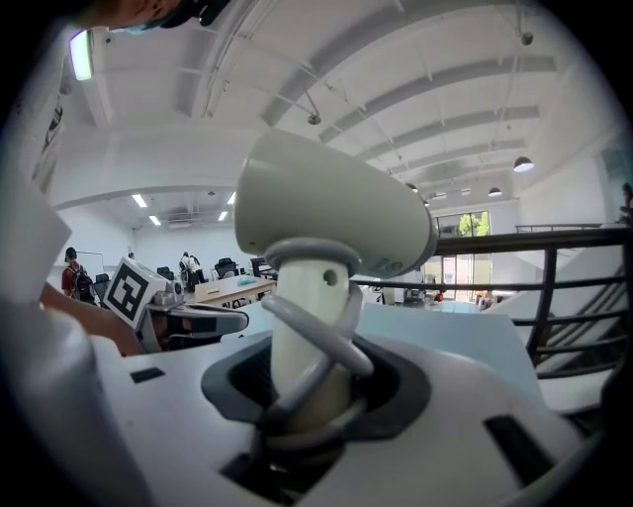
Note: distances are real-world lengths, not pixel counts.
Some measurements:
Q: Any idea how far the spot at pixel (343, 118) is from the spot at pixel (388, 146)?
A: 1.63 m.
Q: From the camera, how far is the spot at pixel (305, 127)?
A: 2.75 m.
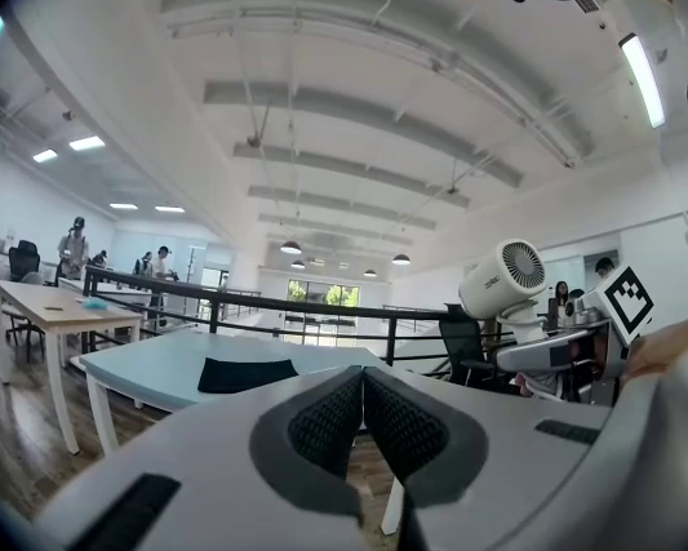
Q: Any idea how far the dryer @ (513, 280) is from the bag @ (245, 373)?
A: 0.80 m.
Q: From the camera, how far is the spot at pixel (445, 320)?
A: 1.52 m.
